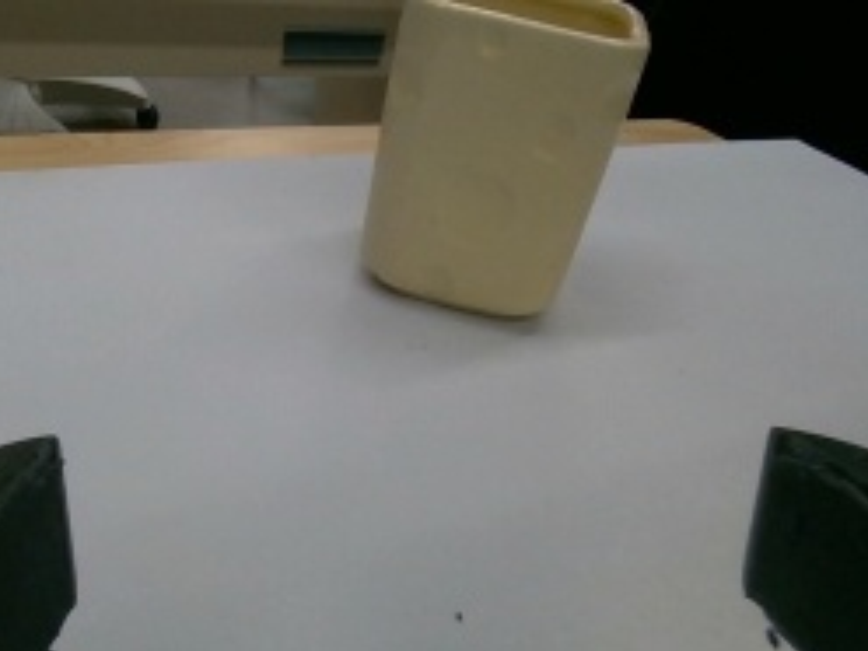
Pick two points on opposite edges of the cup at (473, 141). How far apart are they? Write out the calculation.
Real size ~ 7.8 cm
Edges: (384, 124), (603, 167)
Size in the image = sqrt((603 - 384)**2 + (167 - 124)**2) = 223 px
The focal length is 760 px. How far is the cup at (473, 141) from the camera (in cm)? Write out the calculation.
Depth = focal length * real size / size in the image = 760 * 7.8 / 223 = 26.6 cm
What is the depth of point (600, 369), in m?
0.29
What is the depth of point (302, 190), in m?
0.38
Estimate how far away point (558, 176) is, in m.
0.26
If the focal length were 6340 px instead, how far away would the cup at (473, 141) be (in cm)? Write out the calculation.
Depth = focal length * real size / size in the image = 6340 * 7.8 / 223 = 221.8 cm
